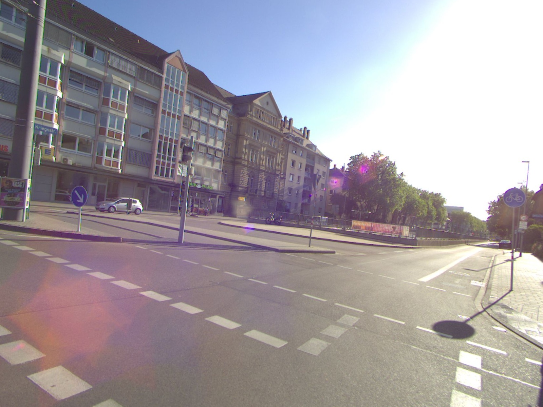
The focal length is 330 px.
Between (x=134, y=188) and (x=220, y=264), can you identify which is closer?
(x=220, y=264)

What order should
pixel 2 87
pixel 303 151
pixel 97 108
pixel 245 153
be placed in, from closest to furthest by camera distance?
1. pixel 2 87
2. pixel 97 108
3. pixel 245 153
4. pixel 303 151

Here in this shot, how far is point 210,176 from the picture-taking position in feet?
161

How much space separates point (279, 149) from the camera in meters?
63.2

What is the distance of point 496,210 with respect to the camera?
2891 inches

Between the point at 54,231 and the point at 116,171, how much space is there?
29.7 metres

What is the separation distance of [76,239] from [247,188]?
4651 centimetres

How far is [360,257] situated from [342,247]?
169 inches

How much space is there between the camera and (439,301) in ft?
25.1

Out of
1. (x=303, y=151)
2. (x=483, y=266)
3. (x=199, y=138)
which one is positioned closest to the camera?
(x=483, y=266)

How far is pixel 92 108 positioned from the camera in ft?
115

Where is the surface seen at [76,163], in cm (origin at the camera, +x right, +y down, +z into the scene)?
(-1950, -386, 3429)

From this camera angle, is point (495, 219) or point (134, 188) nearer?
point (134, 188)

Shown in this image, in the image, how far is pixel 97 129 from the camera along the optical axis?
117 feet

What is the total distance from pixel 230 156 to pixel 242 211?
8.83 m

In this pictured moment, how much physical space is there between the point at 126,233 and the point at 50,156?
2463 cm

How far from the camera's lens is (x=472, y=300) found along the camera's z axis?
830cm

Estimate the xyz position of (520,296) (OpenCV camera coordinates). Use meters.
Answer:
(7.23, 2.61, 9.45)

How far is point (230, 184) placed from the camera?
55320mm

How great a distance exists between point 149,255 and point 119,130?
35.4 metres

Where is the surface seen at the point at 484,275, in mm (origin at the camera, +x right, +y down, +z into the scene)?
(9410, 3052, 14443)

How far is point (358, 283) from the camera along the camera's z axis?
8682 millimetres

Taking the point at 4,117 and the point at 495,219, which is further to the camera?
the point at 495,219
